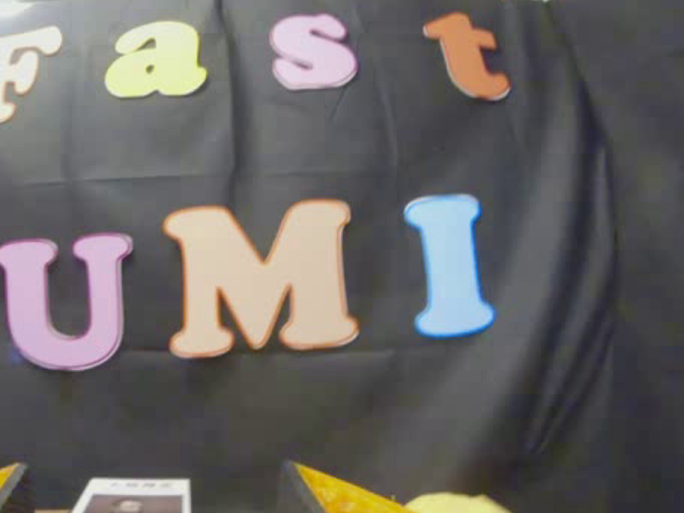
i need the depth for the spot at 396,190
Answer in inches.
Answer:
40.9 in
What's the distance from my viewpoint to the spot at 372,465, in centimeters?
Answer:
91.1 cm
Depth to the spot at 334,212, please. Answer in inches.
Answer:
39.5 in
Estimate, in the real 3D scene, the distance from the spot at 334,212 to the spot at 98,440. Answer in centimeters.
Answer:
71.8 cm
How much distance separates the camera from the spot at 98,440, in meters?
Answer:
0.840 m
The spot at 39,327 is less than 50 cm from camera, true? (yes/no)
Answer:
No
